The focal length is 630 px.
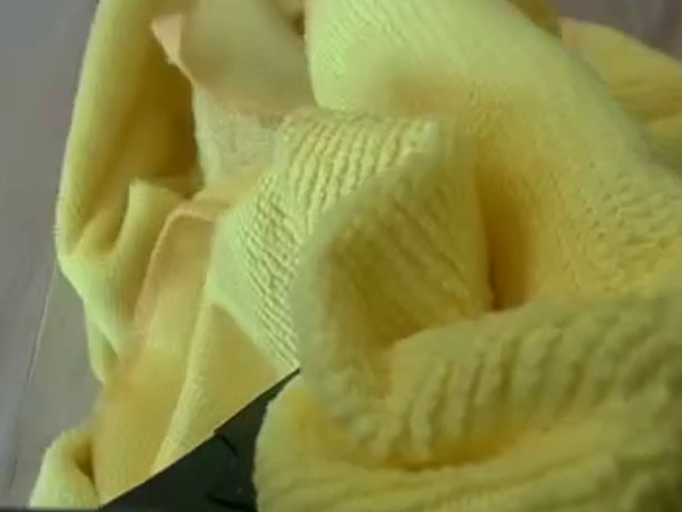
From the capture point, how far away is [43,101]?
11.48 inches

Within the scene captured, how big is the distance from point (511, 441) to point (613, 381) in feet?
0.037

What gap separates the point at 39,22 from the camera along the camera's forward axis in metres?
0.297

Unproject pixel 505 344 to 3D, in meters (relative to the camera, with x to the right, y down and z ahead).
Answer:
(0.016, 0.009, 0.059)

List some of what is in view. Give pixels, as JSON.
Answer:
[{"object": "yellow towel", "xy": [493, 478]}]

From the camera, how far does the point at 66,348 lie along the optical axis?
0.276 m

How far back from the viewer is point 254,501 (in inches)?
2.38

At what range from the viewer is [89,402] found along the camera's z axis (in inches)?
10.71

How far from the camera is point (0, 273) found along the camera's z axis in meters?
0.280

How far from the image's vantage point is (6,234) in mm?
282

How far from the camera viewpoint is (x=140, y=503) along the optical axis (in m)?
0.060

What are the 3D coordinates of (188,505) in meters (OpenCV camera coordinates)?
(-0.014, 0.024, 0.059)
